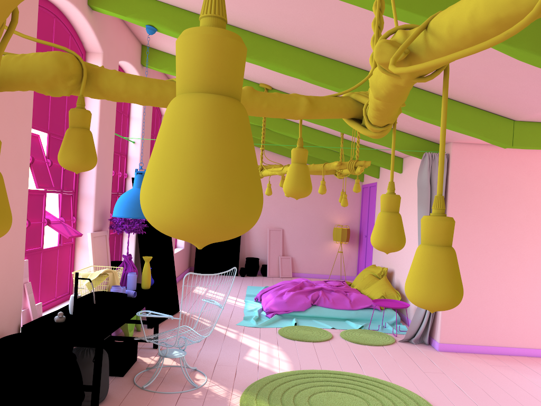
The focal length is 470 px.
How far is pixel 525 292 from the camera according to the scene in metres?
6.57

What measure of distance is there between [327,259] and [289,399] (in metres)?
8.21

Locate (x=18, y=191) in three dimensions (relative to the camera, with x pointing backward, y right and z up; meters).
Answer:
(-3.70, -1.99, 0.13)

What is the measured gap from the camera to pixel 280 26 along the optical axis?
4.42m

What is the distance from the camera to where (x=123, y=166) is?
7028 mm

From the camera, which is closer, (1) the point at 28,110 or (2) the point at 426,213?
(1) the point at 28,110

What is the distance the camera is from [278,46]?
4.83m

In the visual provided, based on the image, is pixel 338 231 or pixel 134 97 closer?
pixel 134 97

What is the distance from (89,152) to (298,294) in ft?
23.4

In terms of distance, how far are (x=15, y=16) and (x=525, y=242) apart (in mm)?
7093

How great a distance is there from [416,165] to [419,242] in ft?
6.18

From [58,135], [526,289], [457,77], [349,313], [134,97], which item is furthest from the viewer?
[349,313]

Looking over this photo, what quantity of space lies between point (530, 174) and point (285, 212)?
6.85m

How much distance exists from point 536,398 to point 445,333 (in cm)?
161

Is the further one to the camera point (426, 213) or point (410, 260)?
point (410, 260)

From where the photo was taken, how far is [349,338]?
683 centimetres

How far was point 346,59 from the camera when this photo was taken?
4.71 metres

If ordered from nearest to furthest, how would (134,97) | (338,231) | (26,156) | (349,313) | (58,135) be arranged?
(134,97) → (26,156) → (58,135) → (349,313) → (338,231)

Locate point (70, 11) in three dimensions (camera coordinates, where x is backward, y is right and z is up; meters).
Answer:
(-4.67, -2.00, 1.96)

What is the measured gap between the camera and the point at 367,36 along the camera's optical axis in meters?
4.01

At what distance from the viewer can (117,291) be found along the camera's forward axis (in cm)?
468

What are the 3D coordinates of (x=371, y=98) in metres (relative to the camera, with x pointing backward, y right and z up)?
(-1.13, 0.24, 0.27)

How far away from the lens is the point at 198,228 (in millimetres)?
351
